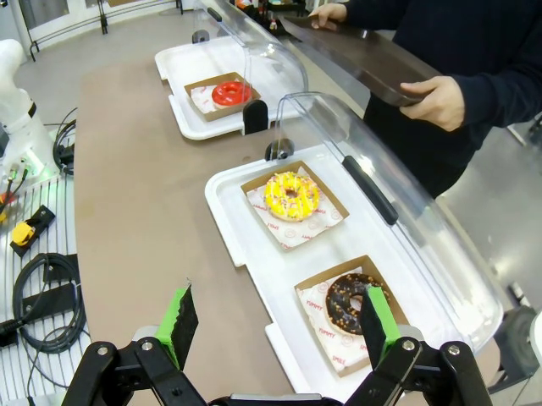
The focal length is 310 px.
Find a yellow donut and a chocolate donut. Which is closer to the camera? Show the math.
Yellow donut: at (290, 194), depth ≈ 51.2 cm
Chocolate donut: at (349, 287), depth ≈ 42.1 cm
Compare the depths: 42.1 < 51.2
Closer to the camera: chocolate donut
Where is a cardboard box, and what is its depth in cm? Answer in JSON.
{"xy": [232, 76], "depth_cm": 71.9}
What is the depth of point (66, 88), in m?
2.217
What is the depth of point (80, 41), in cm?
285.5
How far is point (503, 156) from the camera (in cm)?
207.7
